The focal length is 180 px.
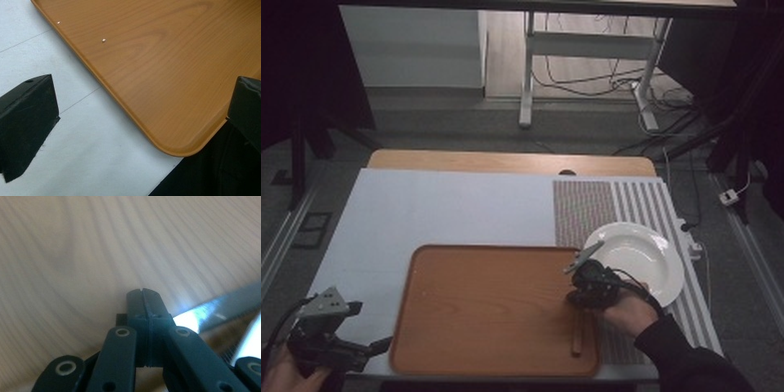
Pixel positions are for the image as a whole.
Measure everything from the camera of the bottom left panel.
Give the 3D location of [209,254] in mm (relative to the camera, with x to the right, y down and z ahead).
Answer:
(51, -26, 117)

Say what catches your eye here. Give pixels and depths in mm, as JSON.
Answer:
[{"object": "blade", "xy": [222, 308], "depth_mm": 114}]

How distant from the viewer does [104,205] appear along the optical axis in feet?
0.40

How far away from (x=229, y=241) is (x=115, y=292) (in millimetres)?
82

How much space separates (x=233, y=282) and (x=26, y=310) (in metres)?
0.14

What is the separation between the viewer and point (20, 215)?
0.399 ft

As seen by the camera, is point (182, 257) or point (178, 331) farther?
point (182, 257)

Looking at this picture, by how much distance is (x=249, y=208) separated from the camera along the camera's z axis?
0.12 m

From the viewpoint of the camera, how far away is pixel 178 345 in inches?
2.48

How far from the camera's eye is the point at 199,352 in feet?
0.20

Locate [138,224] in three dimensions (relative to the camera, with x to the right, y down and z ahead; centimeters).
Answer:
(0.5, -4.6, 12.0)

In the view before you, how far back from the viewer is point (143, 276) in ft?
0.38

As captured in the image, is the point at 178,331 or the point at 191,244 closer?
the point at 178,331

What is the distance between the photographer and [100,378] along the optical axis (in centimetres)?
4.8

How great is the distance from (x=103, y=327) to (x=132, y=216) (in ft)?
0.25

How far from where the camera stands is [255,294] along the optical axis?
0.12 meters

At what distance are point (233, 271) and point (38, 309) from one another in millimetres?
130
